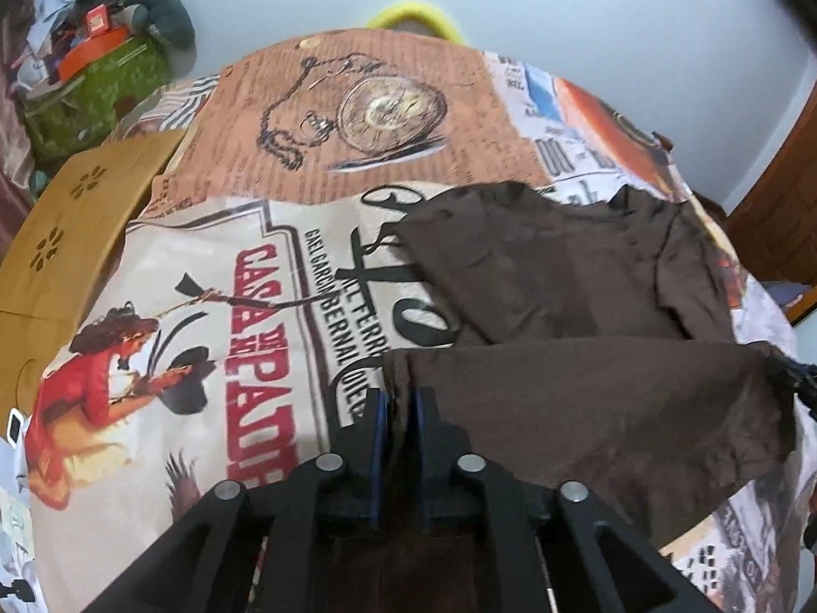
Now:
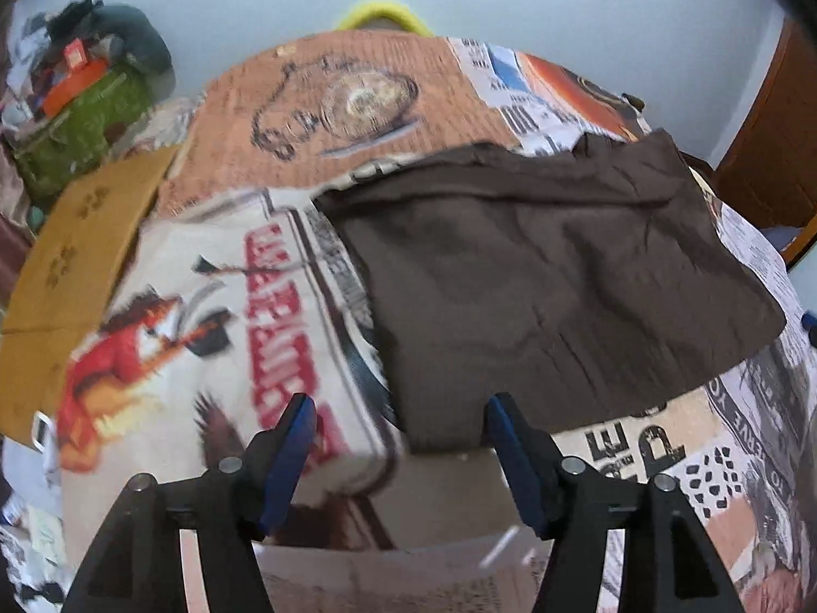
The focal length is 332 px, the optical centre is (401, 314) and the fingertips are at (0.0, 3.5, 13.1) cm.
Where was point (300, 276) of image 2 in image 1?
[291, 318]
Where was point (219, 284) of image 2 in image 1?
[201, 314]
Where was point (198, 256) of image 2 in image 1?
[184, 272]
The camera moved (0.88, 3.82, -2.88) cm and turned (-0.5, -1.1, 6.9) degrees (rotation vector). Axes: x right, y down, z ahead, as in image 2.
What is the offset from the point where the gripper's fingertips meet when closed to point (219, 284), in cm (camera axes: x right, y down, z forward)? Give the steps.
Same point in image 1: (201, 314)
Lens distortion: too large to triangulate
Estimated depth ≈ 23.3 cm
Right of the camera ≈ -14.4 cm
Down from the camera ≈ -2.4 cm
From the fingertips = (right, down, depth) - fingertips = (-14.4, -2.4, 23.3) - (0.0, 3.5, 13.1) = (-14.4, -5.9, 10.2) cm
Would the fingertips close on that exact spot? no
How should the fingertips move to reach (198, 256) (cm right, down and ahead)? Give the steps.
Same point in image 1: (184, 272)
Lens distortion: too large to triangulate
Estimated depth ≈ 26.0 cm
Right of the camera ≈ -18.7 cm
Down from the camera ≈ -5.4 cm
From the fingertips = (right, down, depth) - fingertips = (-18.7, -5.4, 26.0) - (0.0, 3.5, 13.1) = (-18.7, -8.9, 12.9) cm
Would the fingertips close on that exact spot? no
